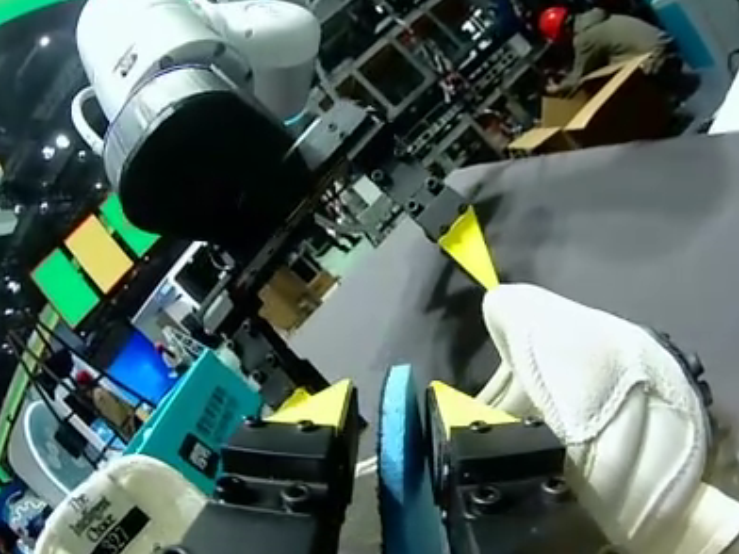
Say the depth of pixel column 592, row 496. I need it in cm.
Roughly 7.3 cm.
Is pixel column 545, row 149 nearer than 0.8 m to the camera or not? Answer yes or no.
No.
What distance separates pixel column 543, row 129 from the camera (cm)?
The depth is 174.5 cm.
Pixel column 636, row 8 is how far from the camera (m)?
The depth is 1.935 m.
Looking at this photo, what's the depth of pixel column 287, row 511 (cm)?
Close to 6.7 cm.
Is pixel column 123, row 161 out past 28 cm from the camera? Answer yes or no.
No.
